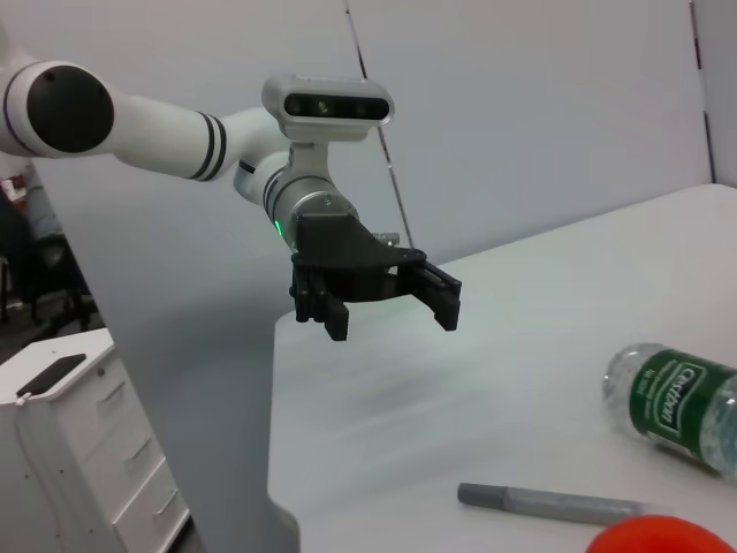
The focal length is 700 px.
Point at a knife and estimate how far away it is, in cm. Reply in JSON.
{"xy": [553, 502], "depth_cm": 42.2}
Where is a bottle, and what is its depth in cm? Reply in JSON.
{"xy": [679, 403], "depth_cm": 41.5}
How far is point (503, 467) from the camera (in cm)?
48.4
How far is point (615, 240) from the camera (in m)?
0.827
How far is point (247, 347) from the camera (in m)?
0.915
